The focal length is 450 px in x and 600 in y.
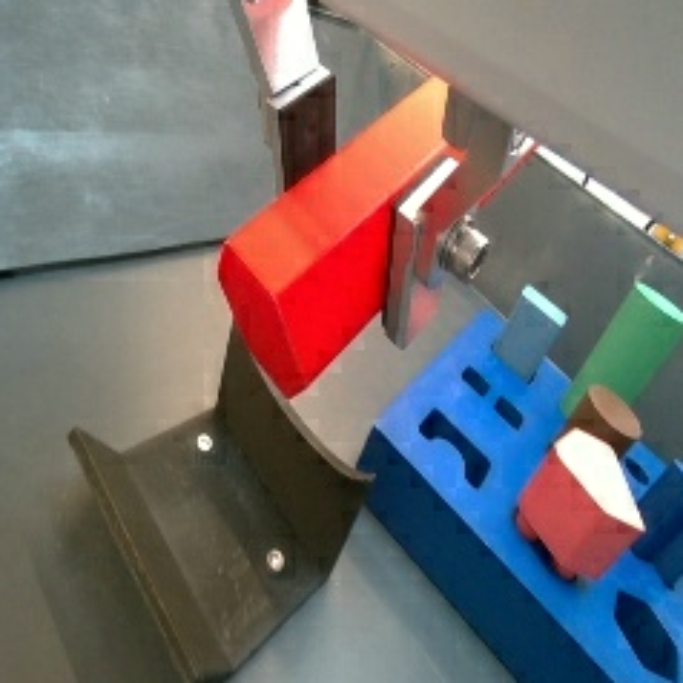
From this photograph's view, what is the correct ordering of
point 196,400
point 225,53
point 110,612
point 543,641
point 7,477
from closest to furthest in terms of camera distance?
point 110,612 < point 7,477 < point 543,641 < point 196,400 < point 225,53

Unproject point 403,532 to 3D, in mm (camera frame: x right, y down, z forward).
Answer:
(42, 99, 307)

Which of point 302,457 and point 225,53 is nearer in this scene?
point 302,457

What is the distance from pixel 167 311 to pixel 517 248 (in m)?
0.44

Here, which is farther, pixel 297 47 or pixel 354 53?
pixel 354 53

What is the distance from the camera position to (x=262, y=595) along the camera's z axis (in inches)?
9.71

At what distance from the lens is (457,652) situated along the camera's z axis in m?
0.28

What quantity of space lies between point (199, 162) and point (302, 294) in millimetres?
381

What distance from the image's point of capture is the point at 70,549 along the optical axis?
23.1 cm

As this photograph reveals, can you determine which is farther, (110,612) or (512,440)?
(512,440)

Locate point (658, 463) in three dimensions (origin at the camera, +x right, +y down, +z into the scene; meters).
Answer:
(0.288, 0.083, 0.408)

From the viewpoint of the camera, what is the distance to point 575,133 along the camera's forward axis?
62 mm

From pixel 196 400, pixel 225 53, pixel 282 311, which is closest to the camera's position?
pixel 282 311

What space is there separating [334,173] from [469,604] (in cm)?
24.7

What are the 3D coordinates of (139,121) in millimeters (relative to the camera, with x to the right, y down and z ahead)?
(-184, -150, 404)

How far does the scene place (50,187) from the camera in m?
0.35

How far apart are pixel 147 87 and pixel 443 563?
397mm

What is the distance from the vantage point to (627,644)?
0.26m

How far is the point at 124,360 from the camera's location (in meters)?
0.32

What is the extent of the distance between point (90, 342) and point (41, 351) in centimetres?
3.0

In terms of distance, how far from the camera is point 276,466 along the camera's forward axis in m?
0.28

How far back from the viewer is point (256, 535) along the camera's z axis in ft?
0.88

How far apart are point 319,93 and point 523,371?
332 mm
